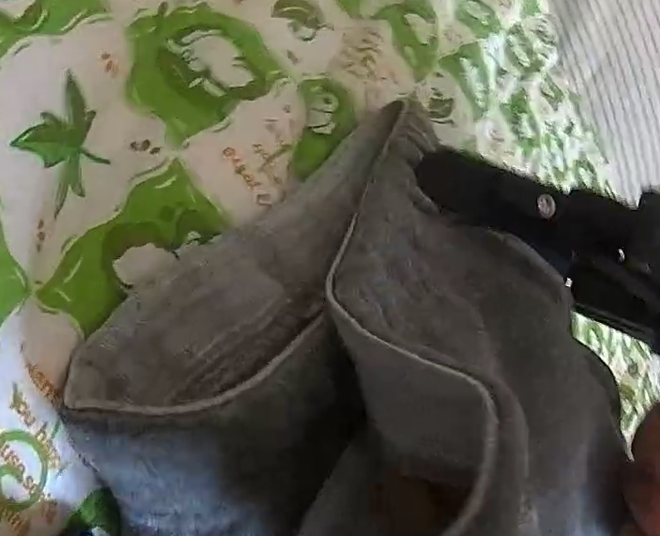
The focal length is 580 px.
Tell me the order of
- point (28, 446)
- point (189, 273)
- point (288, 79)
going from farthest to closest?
point (288, 79) → point (189, 273) → point (28, 446)

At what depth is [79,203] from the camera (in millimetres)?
113

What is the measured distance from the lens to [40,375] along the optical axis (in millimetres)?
100

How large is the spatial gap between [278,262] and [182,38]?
0.066 m

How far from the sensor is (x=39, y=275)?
10.3cm

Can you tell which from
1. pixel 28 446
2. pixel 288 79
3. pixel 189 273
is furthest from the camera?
pixel 288 79

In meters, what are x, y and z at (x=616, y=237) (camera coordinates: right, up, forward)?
(0.061, 0.009, 0.113)

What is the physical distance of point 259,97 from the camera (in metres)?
0.162

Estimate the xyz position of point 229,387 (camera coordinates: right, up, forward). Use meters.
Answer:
(-0.020, -0.023, 0.112)

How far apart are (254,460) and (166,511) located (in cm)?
2.1

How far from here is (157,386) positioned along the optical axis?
0.109m

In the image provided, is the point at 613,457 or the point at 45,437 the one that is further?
the point at 613,457

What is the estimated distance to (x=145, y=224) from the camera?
0.416 ft

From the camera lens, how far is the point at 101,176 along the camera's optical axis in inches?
4.67

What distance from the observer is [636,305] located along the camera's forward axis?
11.8 centimetres

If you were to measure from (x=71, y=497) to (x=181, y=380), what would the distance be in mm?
33

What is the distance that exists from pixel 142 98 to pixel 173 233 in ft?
0.113

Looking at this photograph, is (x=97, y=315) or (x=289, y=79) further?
(x=289, y=79)

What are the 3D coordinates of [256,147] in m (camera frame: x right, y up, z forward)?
(-0.020, 0.034, 0.158)

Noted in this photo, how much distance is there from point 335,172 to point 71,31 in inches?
3.34

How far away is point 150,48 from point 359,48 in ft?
0.316

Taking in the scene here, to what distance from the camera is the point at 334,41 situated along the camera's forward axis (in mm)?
196

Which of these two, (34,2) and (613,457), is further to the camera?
(613,457)
